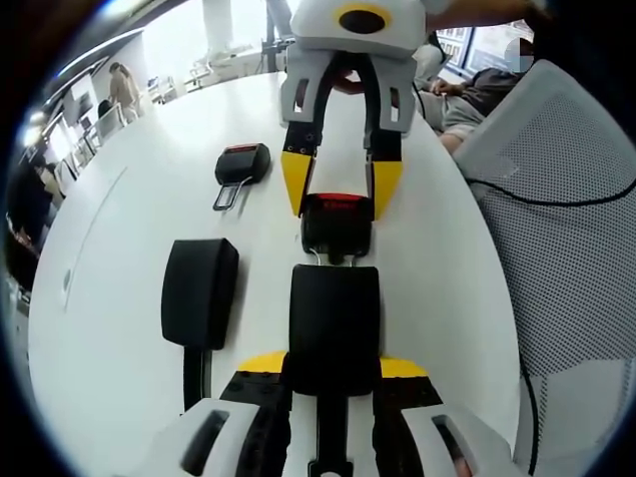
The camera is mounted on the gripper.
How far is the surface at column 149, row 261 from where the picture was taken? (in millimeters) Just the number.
159

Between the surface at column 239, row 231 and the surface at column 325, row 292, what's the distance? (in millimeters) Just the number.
99

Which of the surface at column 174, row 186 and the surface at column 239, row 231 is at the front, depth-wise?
surface at column 239, row 231

